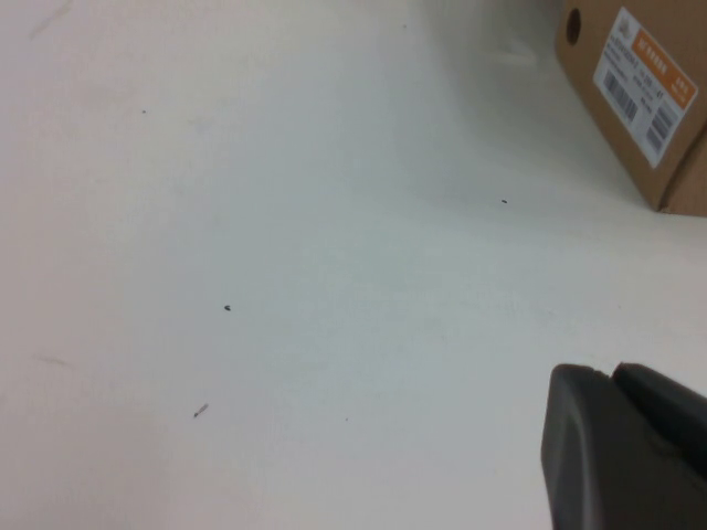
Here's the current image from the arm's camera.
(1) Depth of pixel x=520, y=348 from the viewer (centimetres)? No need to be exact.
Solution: 29
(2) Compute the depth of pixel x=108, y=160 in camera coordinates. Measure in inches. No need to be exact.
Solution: 13
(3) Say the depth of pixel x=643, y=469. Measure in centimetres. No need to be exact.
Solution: 8
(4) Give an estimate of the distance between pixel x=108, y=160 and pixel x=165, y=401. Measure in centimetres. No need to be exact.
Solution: 15
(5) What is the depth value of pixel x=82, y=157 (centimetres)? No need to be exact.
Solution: 34
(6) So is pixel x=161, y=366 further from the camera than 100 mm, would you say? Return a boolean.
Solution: True
